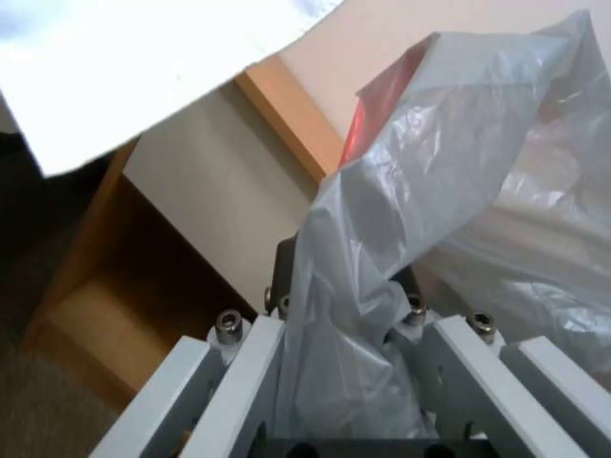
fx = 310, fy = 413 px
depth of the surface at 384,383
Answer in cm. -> 9.1 cm or so.
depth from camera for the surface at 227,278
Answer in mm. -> The surface at 227,278 sits about 355 mm away.
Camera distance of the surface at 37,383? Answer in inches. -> Around 16.3 in.
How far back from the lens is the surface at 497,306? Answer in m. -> I'd say 0.123 m.
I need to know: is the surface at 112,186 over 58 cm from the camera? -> nope
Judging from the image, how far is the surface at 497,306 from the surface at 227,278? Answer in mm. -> 286 mm or so.
